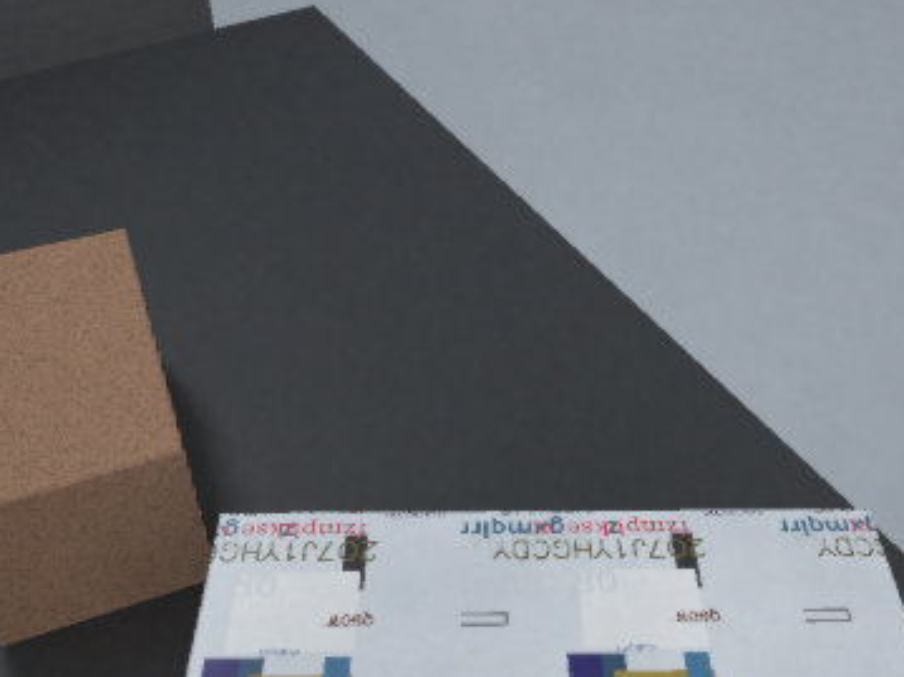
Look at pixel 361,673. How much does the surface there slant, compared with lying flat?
Approximately 0°
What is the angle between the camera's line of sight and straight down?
Approximately 46°
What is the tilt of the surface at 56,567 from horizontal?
Approximately 90°
